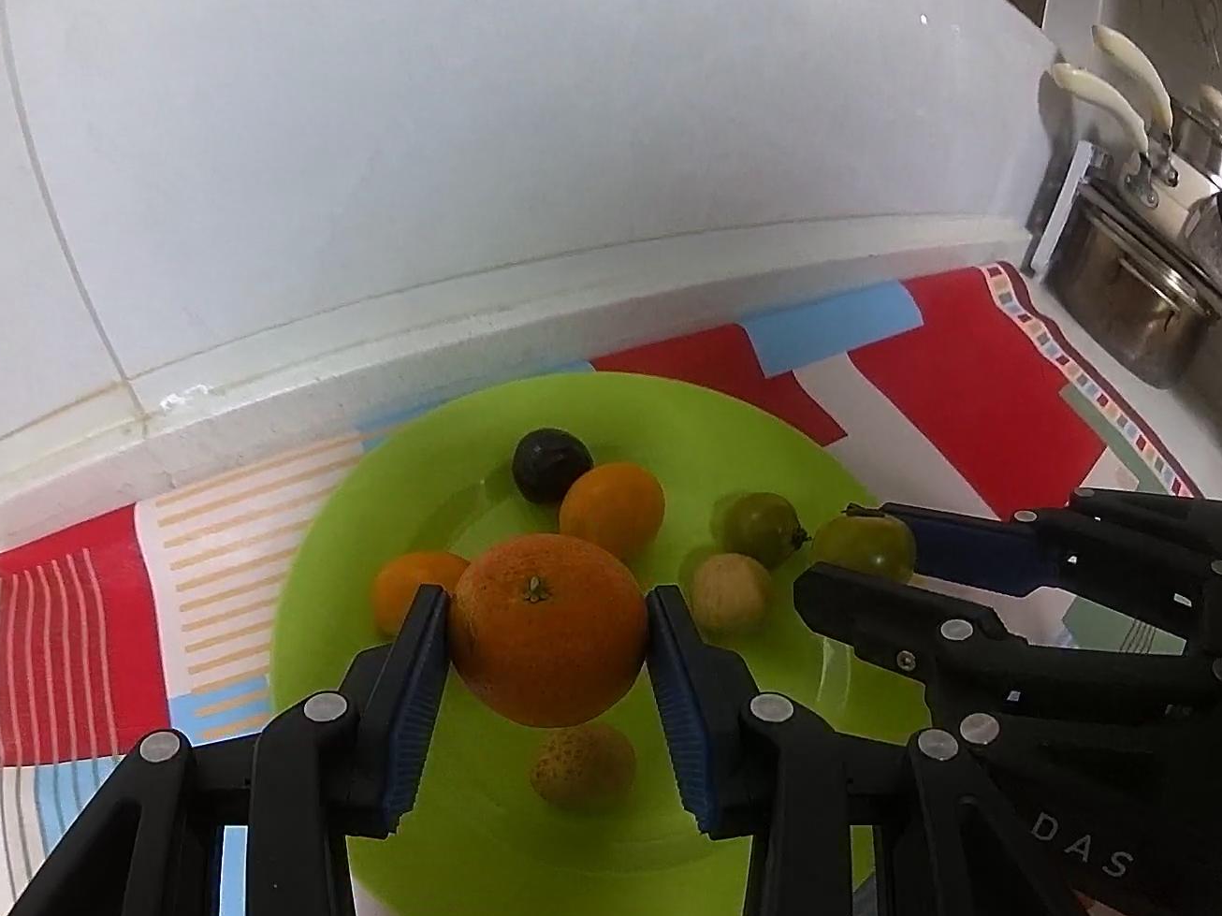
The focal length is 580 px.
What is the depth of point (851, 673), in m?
0.161
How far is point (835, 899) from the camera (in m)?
0.040
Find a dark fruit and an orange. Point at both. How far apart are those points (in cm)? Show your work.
Dark fruit: pixel (551, 458), depth ≈ 19.8 cm
Orange: pixel (545, 614), depth ≈ 9.7 cm
Gap in the image plane ≈ 2.6 cm
Depth gap = 19.8 - 9.7 = 10.1 cm
Straight-line distance = sqrt(gap in the image plane^2 + depth gap^2) = sqrt(2.6^2 + 10.1^2) = 10.4 cm
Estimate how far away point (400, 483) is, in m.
0.200
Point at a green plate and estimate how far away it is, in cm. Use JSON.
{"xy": [624, 897], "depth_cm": 11.6}
